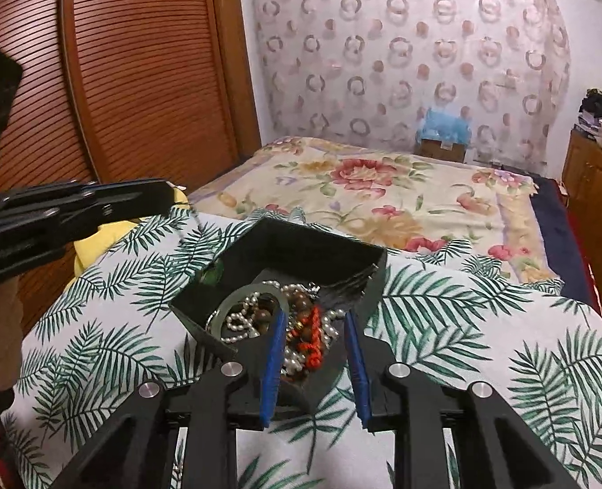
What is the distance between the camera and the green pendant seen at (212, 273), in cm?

22.8 cm

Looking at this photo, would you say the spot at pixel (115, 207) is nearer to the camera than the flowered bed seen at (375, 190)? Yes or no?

yes

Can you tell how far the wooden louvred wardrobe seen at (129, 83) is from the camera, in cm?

71.2 cm

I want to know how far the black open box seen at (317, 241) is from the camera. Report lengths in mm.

239 mm

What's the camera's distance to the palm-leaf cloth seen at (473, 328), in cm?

19.5 cm

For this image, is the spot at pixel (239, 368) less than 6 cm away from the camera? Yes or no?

no

